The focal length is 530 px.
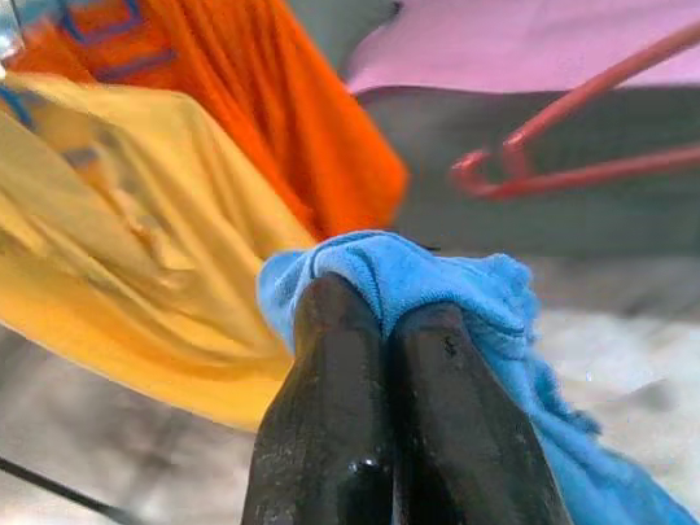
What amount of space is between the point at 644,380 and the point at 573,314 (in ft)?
0.507

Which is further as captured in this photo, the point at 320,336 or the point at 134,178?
the point at 134,178

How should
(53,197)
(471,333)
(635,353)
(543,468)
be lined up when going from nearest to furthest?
1. (543,468)
2. (471,333)
3. (53,197)
4. (635,353)

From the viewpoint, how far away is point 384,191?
68.1cm

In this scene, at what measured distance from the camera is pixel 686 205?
0.759m

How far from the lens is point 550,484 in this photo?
0.060 m

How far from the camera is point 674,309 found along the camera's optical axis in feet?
2.822

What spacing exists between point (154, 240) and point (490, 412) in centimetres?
53.2

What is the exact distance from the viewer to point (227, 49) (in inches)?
22.55

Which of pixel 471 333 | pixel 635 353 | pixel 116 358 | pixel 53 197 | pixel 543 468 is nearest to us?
pixel 543 468

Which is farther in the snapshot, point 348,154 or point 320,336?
point 348,154

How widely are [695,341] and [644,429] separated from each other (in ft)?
0.559

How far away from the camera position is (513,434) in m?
0.061

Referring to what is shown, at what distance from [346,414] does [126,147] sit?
1.641ft

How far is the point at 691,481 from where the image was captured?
2.316 ft

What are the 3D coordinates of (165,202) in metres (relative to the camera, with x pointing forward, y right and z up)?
(0.526, -0.187, 0.060)

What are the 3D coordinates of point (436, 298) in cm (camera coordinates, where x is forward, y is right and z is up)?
(8.9, 1.5, -0.6)

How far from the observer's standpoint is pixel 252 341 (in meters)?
0.651

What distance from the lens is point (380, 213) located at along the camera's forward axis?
2.284 feet

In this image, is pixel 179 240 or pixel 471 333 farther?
pixel 179 240

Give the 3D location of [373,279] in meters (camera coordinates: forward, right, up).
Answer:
(0.089, 0.004, -0.003)

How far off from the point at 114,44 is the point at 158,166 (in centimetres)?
18.3

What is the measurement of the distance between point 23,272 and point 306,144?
33.8 cm
